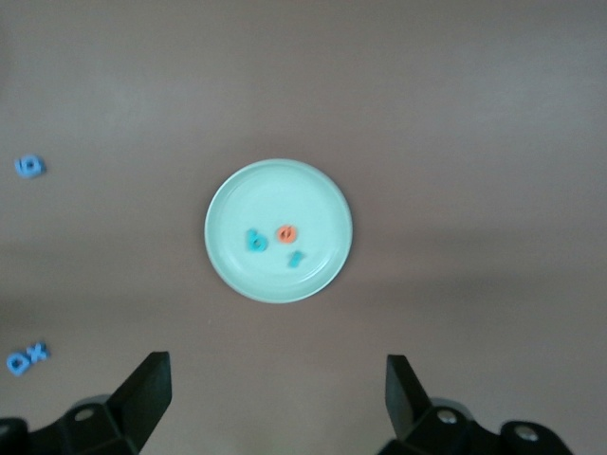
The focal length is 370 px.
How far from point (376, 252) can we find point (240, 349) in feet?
0.827

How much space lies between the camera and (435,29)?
1.553ft

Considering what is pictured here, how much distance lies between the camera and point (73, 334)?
55.2 centimetres

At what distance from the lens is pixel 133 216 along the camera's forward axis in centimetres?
51.8

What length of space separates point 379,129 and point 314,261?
8.00 inches

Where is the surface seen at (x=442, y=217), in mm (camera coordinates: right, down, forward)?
(194, -16, 521)

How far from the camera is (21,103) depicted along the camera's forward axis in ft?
1.598

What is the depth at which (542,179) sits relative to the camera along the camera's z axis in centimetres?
51.2

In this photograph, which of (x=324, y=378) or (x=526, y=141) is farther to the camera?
(x=324, y=378)

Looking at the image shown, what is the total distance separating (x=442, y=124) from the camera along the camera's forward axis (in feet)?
1.628

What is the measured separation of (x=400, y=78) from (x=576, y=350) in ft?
1.613

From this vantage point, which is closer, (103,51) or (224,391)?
(103,51)

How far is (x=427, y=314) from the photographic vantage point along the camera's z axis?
549mm

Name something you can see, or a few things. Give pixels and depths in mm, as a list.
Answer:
- green plate [228,204]: 502 mm

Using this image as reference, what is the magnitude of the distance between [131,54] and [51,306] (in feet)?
1.255

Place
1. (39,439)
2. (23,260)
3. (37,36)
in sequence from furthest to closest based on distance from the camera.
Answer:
1. (23,260)
2. (37,36)
3. (39,439)

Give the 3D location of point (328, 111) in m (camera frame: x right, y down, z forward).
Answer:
(0.030, -0.158, 0.492)

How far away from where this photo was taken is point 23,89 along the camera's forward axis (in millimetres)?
484
